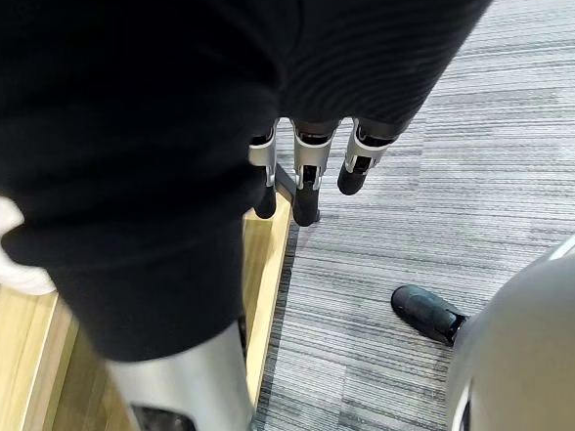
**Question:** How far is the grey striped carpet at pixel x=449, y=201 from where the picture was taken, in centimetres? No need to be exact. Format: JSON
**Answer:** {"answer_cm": 53}

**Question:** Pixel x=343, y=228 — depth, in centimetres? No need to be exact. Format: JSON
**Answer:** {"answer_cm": 59}

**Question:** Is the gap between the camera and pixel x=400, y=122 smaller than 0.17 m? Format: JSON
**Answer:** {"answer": true}

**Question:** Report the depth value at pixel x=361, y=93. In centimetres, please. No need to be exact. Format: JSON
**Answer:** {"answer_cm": 7}

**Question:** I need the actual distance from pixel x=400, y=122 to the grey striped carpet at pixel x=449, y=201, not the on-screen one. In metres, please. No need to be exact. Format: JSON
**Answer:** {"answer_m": 0.51}

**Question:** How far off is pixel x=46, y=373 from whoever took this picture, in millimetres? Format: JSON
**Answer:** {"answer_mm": 191}

